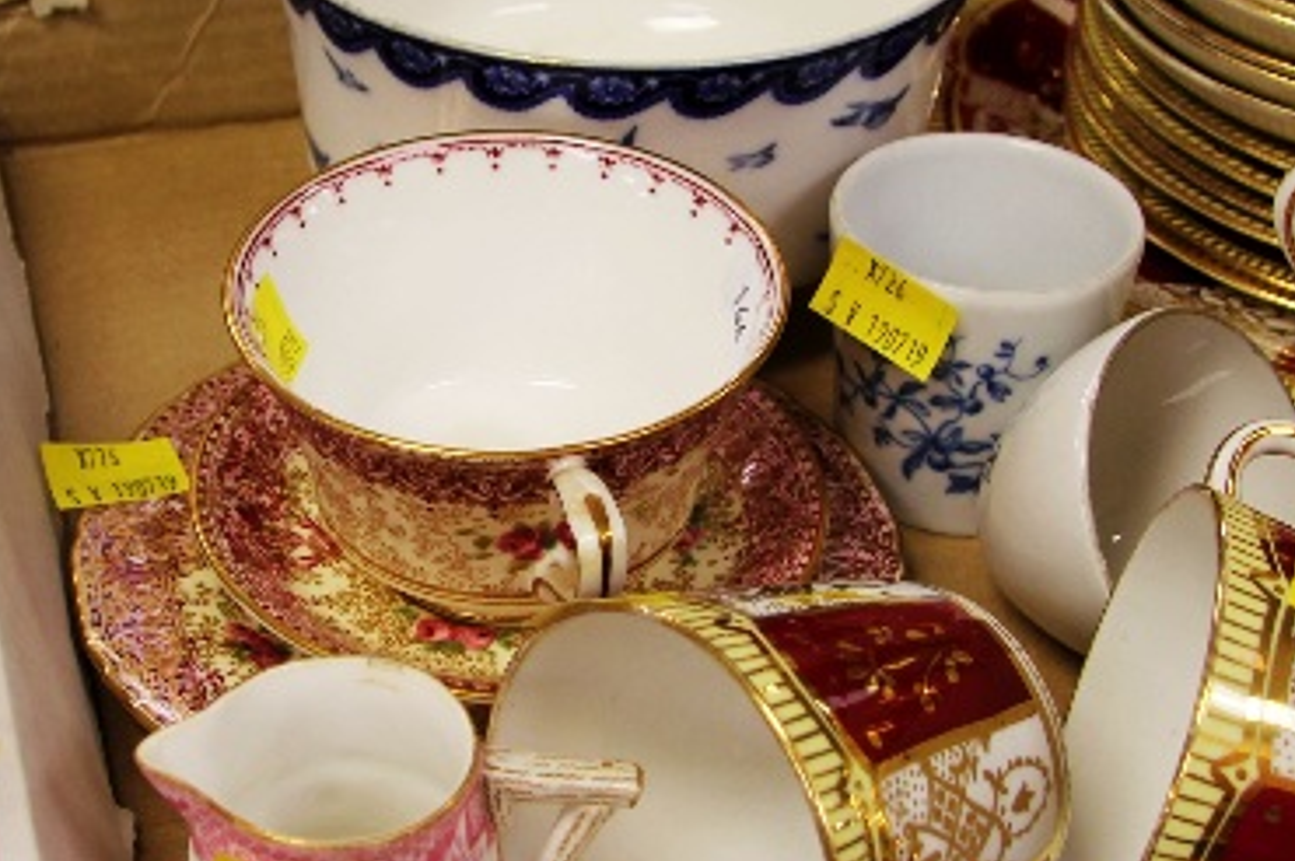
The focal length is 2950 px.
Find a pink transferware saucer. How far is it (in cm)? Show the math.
Position in the image: (316, 600)
Opposite edges: (71, 586), (883, 509)
Size in pixels = √((883 - 71)² + (586 - 509)²) = 816 px
Physical size ≈ 15.6 cm
Distance from the camera = focal length · physical size / size in pixels = 2950 · 15.6 / 816 = 56.4 cm
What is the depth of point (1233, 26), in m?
0.588
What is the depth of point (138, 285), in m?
0.675
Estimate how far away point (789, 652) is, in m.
0.472
